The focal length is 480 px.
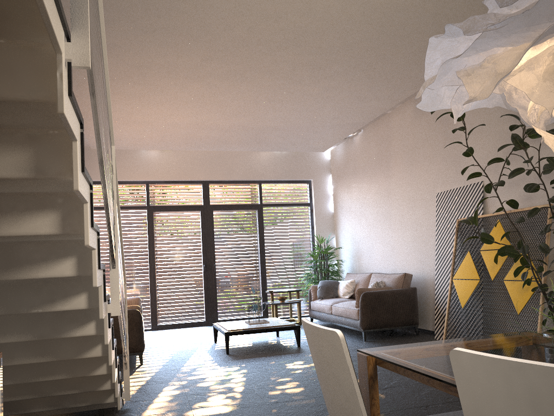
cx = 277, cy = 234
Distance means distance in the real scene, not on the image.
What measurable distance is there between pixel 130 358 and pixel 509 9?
19.8ft

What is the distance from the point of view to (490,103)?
2021 millimetres

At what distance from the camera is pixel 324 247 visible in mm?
9590

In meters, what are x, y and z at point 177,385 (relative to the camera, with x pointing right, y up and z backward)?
(-0.99, -1.49, -4.74)

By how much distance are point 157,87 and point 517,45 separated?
5166 mm

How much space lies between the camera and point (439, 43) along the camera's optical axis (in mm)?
1648

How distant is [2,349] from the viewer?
9.37 feet

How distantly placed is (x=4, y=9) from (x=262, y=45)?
408cm

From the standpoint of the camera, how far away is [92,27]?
1731mm

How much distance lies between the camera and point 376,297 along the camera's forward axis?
6.76 metres

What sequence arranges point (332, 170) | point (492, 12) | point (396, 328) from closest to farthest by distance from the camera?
point (492, 12) → point (396, 328) → point (332, 170)

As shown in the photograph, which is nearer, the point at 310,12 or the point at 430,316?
the point at 310,12

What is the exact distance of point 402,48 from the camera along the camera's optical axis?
5248 mm

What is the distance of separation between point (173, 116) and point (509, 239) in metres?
4.86

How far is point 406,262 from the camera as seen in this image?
24.9 feet

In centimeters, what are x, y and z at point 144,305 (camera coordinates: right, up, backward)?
(-256, -138, -929)

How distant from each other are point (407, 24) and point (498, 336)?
3.45m

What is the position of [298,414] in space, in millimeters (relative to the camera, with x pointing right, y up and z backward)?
(161, -1360, -3619)

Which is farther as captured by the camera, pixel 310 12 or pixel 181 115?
pixel 181 115

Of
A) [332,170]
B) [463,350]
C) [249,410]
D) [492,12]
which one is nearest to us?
[463,350]

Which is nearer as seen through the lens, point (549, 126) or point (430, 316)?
point (549, 126)

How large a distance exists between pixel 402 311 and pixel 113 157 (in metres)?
5.13

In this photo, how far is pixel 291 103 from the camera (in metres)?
6.86
